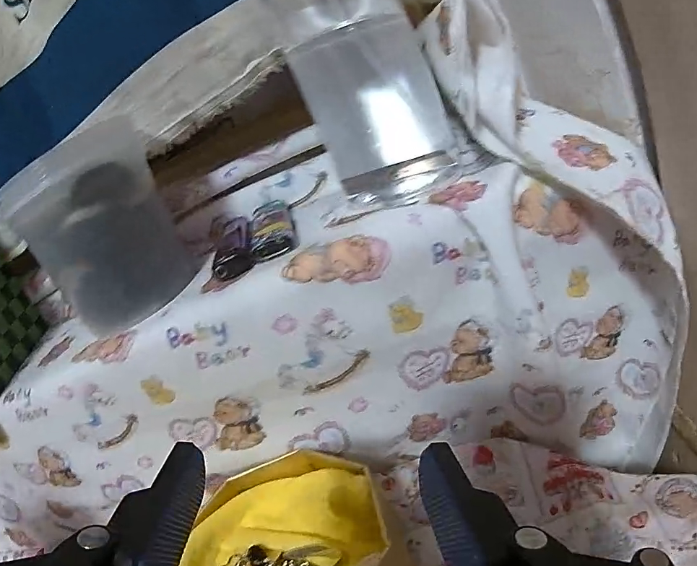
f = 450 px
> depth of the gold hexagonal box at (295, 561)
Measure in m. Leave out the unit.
0.193
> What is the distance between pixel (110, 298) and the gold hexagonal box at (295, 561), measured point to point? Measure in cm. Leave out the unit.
17.0
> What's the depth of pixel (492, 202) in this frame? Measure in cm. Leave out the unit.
19.0
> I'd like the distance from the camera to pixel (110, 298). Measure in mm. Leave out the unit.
212
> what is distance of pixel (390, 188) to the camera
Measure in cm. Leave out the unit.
23.4
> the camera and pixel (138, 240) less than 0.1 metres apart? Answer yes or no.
no
